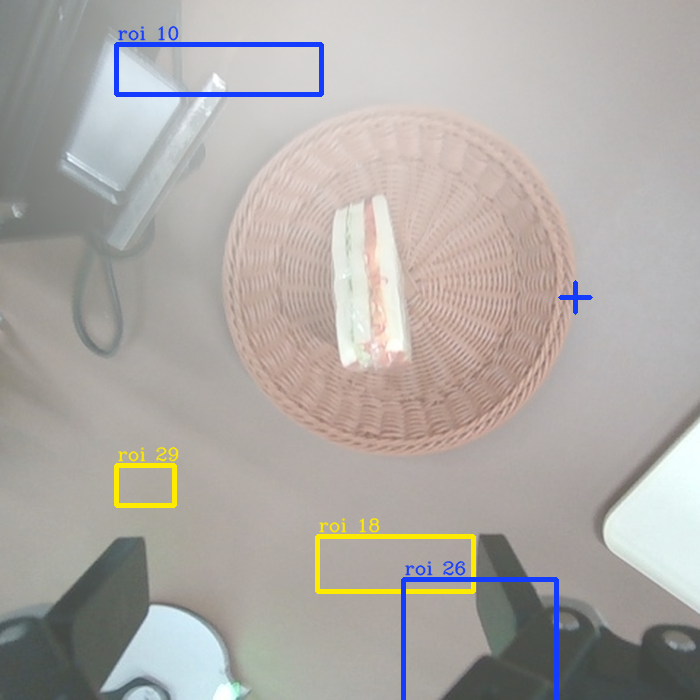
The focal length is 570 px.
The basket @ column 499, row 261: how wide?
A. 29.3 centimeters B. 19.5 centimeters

A

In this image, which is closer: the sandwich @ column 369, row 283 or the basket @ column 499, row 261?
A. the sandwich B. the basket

A

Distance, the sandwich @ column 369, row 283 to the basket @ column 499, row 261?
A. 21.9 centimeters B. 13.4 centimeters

B

